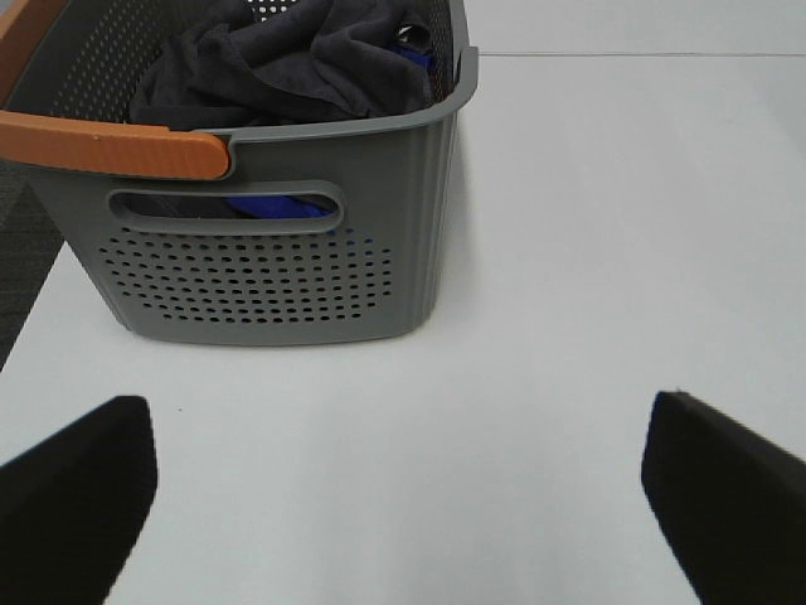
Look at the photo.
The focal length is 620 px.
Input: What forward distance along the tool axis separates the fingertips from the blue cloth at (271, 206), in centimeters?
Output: 33.2
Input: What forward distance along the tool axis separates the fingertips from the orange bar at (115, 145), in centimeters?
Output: 18.9
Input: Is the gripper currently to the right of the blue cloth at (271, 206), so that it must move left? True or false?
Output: True
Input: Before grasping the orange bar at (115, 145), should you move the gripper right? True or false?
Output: False
